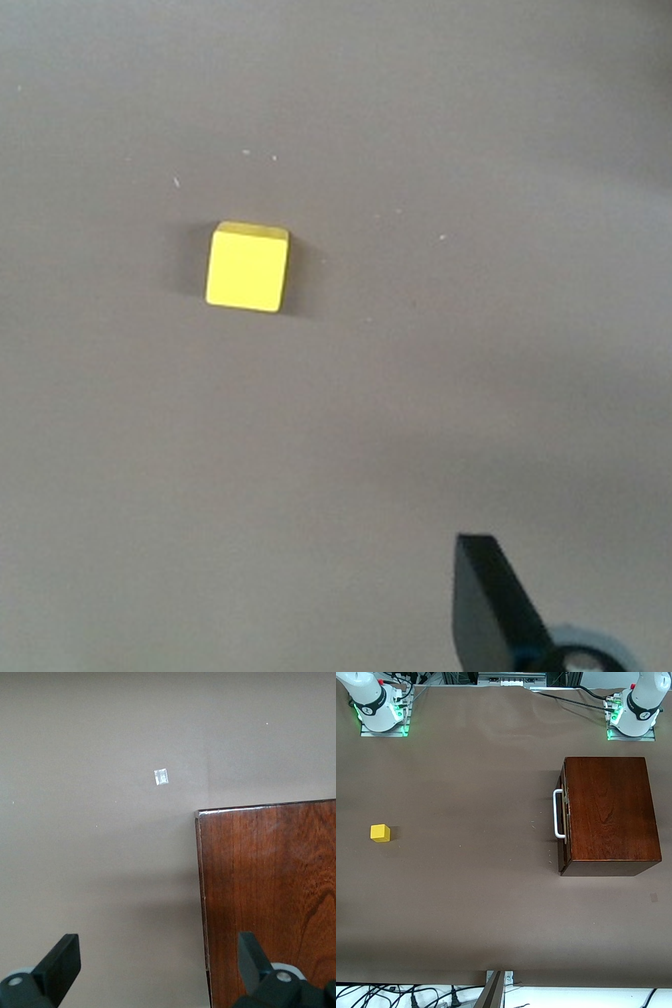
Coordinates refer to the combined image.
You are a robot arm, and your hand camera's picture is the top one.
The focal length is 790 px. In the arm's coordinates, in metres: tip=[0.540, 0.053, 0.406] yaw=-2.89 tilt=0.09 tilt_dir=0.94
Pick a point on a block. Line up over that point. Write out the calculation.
Block: pixel (248, 269)
Going straight down, the gripper lands at: (300, 252)
Error right in the picture ≈ -0.033 m
Error up in the picture ≈ -0.004 m
Picture right, in the arm's axes = (cos(yaw), sin(yaw)) = (cos(-2.89), sin(-2.89)) = (-0.969, -0.249)
Picture up, in the arm's axes = (-sin(yaw), cos(yaw)) = (0.249, -0.969)
Move = error right × picture right + error up × picture up = -0.033 × (-0.969, -0.249) + (-0.004) × (0.249, -0.969) = (0.031, 0.012) m
Goal = tip + move = (0.540, 0.053) + (0.031, 0.012) = (0.571, 0.065) m
Distance to move = √(0.031² + 0.012²) = 0.033 m
Lined up before the move (within 0.02 m)? 0.033 ≥ 0.02, so no
